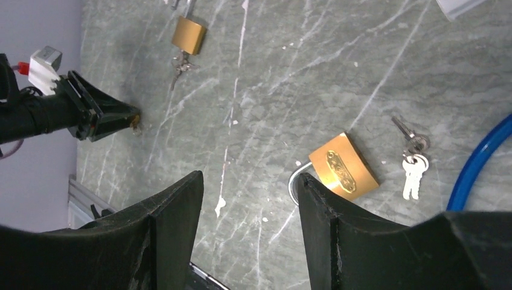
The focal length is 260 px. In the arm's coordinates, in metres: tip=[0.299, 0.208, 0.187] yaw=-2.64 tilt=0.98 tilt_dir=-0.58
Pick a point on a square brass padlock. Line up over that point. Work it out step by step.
Square brass padlock: at (343, 171)
Going straight down, the gripper lands at: (342, 155)
Error right in the picture ≈ 0.002 m
Error up in the picture ≈ -0.017 m
Picture right, in the arm's axes = (cos(yaw), sin(yaw)) = (cos(-2.64), sin(-2.64)) = (-0.877, -0.481)
Picture up, in the arm's axes = (-sin(yaw), cos(yaw)) = (0.481, -0.877)
Move = error right × picture right + error up × picture up = 0.002 × (-0.877, -0.481) + (-0.017) × (0.481, -0.877) = (-0.010, 0.014) m
Goal = tip + move = (0.299, 0.208) + (-0.010, 0.014) = (0.289, 0.222) m
Length of the move = √((-0.010)² + 0.014²) = 0.017 m
Lined up already (within 0.02 m)? 0.017 < 0.02, so yes
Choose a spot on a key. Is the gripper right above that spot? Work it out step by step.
Key: at (418, 144)
Going straight down, the gripper lands at: (342, 155)
Error right in the picture ≈ 0.069 m
Error up in the picture ≈ 0.013 m
Picture right, in the arm's axes = (cos(yaw), sin(yaw)) = (cos(-2.64), sin(-2.64)) = (-0.877, -0.481)
Picture up, in the arm's axes = (-sin(yaw), cos(yaw)) = (0.481, -0.877)
Move = error right × picture right + error up × picture up = 0.069 × (-0.877, -0.481) + 0.013 × (0.481, -0.877) = (-0.054, -0.045) m
Goal = tip + move = (0.299, 0.208) + (-0.054, -0.045) = (0.245, 0.163) m
Length of the move = √((-0.054)² + (-0.045)²) = 0.070 m
Lined up (within 0.02 m)? 0.070 ≥ 0.02, so no
